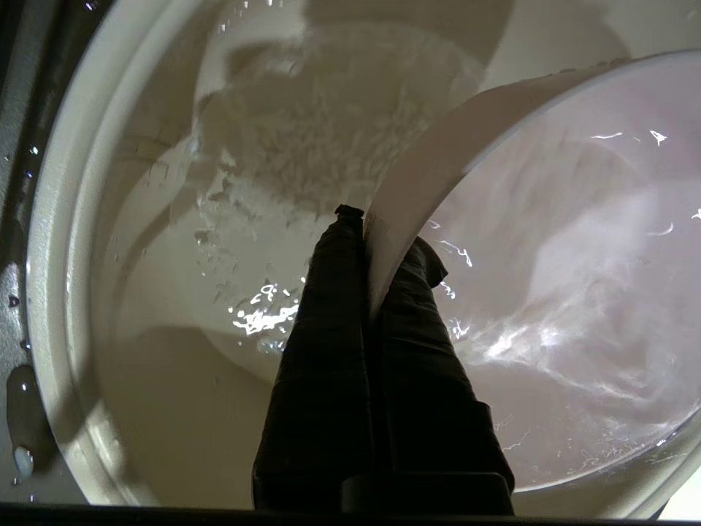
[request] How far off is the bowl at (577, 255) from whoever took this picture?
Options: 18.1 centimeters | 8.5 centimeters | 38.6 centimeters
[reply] 18.1 centimeters
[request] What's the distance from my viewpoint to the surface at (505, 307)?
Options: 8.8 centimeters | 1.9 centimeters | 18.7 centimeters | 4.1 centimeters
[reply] 18.7 centimeters
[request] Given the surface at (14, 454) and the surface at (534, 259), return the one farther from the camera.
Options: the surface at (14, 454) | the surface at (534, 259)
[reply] the surface at (14, 454)
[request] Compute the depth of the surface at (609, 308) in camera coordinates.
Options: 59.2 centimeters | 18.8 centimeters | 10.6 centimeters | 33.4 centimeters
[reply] 18.8 centimeters
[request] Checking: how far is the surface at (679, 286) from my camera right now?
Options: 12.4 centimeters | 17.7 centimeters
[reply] 17.7 centimeters
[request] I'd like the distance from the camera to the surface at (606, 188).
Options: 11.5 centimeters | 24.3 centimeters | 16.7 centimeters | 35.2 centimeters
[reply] 16.7 centimeters
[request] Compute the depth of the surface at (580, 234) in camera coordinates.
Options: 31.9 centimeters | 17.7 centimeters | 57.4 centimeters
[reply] 17.7 centimeters
